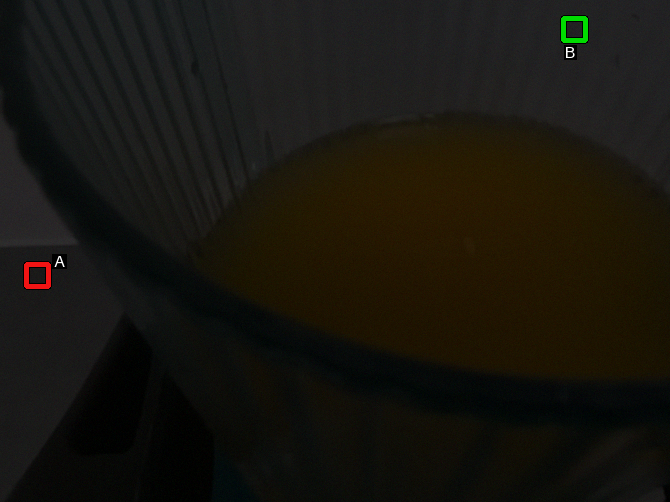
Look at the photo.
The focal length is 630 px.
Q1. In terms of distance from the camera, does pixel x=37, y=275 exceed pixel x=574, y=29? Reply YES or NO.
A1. YES

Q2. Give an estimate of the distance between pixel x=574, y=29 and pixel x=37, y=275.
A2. 412 mm

